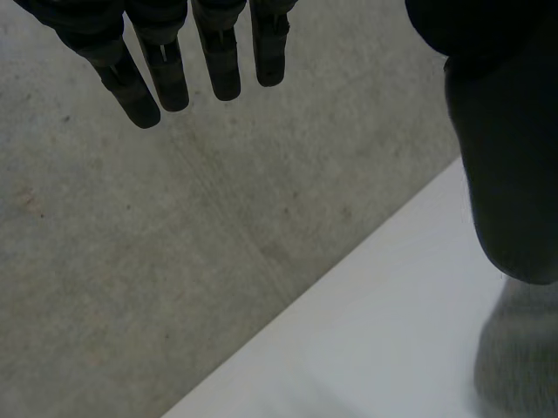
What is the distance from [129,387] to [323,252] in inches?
16.28

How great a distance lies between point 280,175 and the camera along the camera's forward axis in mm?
677

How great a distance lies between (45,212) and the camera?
0.52 m

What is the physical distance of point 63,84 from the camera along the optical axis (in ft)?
1.79

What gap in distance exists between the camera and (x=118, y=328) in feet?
1.79

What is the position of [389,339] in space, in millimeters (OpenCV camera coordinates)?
(128, 150, 399)

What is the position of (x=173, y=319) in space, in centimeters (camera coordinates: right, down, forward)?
(-18.1, 18.2, 57.9)

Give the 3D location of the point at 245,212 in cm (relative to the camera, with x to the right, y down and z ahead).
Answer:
(-6.4, 0.2, 64.3)

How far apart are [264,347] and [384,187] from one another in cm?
43.3

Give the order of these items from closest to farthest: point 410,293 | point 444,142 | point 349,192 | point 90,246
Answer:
1. point 410,293
2. point 90,246
3. point 349,192
4. point 444,142

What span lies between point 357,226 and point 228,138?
1.064 feet

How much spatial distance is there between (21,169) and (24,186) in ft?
0.09

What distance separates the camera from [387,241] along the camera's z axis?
0.66 meters

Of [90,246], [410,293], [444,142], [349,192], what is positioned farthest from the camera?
[444,142]

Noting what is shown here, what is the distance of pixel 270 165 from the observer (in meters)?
0.67

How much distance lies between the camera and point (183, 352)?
0.58 meters

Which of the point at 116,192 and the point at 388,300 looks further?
the point at 116,192

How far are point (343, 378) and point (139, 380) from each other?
35.3 centimetres

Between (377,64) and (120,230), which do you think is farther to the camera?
(377,64)

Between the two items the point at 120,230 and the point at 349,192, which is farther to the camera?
the point at 349,192

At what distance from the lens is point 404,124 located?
2.664 ft

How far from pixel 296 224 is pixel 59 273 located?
0.41 meters

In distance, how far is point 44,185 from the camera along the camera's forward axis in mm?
525
